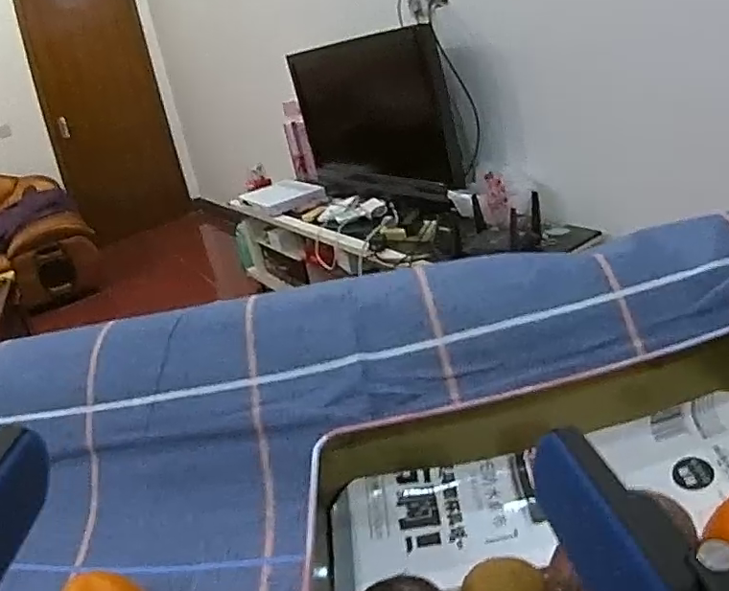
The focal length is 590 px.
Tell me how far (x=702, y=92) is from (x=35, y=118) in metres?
4.03

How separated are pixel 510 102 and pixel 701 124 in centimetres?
55.3

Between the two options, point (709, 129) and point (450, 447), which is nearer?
point (450, 447)

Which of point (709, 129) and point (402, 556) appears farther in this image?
point (709, 129)

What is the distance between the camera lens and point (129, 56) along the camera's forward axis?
3.83m

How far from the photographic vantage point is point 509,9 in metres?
1.30

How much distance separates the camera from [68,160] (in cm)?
376.0

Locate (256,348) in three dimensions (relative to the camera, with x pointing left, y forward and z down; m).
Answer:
(0.052, 0.284, 0.026)

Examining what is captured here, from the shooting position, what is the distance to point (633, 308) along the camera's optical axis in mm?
260

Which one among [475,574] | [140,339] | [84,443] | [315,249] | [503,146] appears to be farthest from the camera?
[315,249]

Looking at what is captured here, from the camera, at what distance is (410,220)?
1.53 meters

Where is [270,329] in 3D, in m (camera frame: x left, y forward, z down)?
(0.047, 0.289, 0.017)

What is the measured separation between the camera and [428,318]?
278 mm

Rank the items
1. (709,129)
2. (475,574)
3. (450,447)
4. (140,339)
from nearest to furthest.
1. (475,574)
2. (450,447)
3. (140,339)
4. (709,129)

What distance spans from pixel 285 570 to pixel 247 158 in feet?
10.35

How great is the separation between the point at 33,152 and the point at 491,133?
11.178ft

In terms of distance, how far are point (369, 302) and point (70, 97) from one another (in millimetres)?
4212

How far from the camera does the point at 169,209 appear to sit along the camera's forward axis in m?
4.29

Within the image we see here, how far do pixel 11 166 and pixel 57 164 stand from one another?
0.34 m

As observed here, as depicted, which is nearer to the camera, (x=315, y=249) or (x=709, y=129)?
(x=709, y=129)

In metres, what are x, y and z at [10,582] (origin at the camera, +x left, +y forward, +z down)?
(0.159, 0.214, 0.139)

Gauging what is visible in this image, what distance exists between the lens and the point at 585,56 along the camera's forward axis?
117.9cm

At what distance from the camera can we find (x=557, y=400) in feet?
0.74
